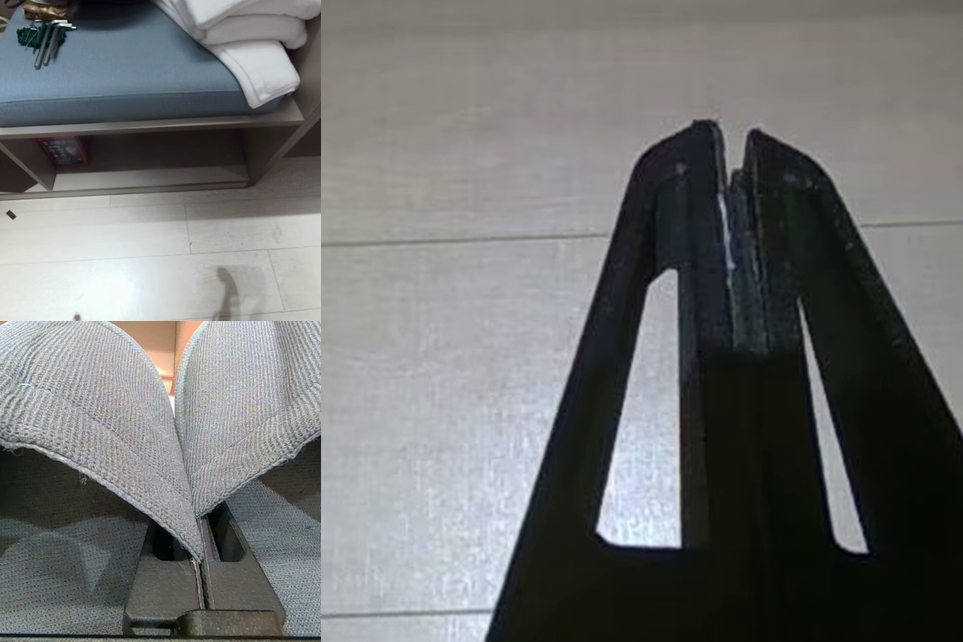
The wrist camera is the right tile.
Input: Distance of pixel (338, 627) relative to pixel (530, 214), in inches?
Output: They're about 9in apart.
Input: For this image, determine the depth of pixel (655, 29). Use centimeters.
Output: Maybe 73cm.
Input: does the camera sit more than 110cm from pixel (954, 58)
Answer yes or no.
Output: No
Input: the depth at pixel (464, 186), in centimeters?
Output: That's 70cm.
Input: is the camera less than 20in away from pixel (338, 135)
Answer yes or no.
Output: No
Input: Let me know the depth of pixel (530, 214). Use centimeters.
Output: 70cm, roughly.
